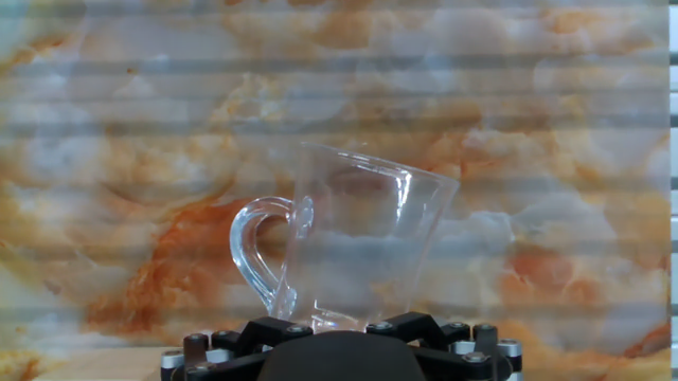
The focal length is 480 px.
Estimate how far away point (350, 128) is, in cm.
31.0
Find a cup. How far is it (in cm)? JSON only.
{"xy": [363, 212], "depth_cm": 30.7}
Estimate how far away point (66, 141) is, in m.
0.315
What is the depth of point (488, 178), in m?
0.306
